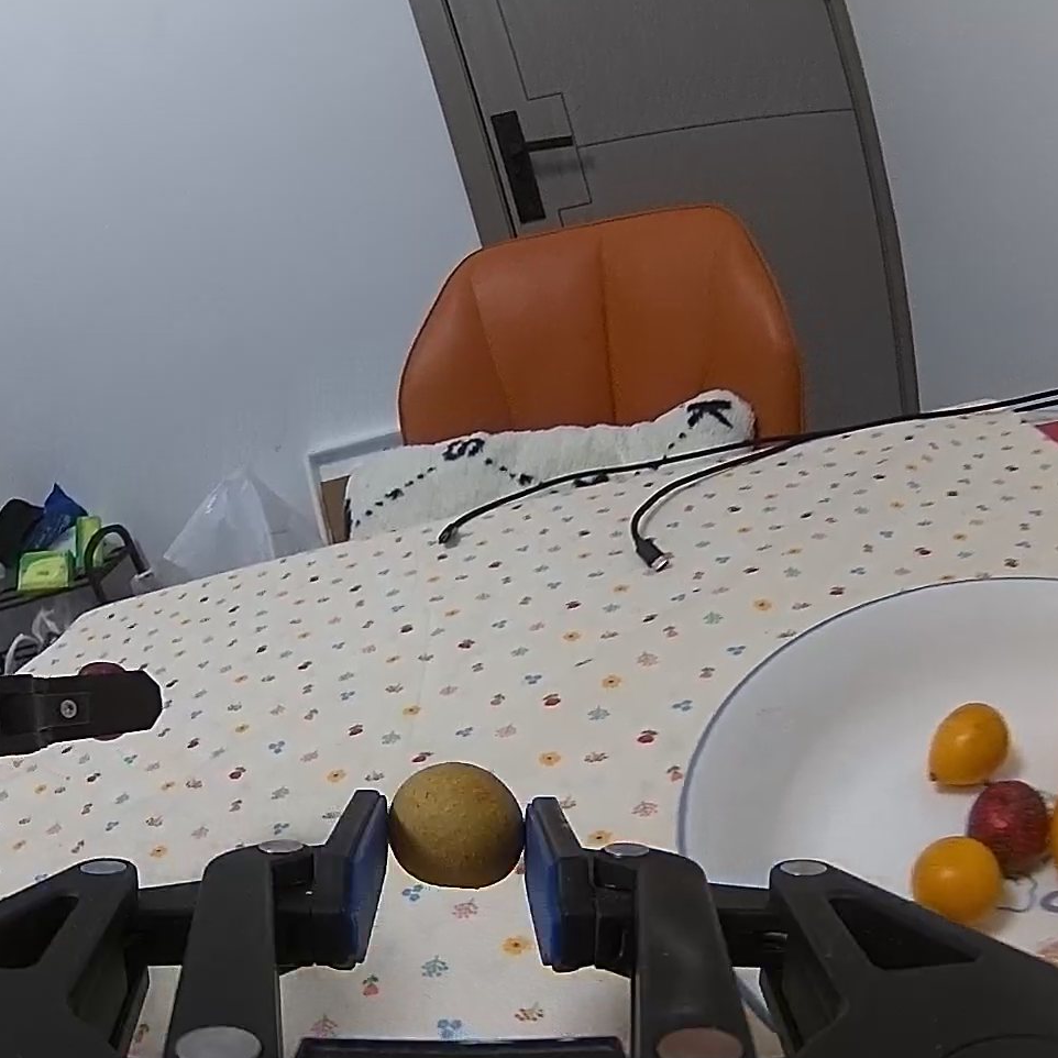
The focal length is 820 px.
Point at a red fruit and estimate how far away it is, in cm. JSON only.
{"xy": [1009, 814], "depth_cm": 17.8}
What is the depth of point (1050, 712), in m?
0.219
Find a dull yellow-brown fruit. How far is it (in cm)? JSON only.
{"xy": [452, 814], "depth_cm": 13.1}
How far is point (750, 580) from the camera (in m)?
0.367
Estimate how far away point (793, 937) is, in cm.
7.8
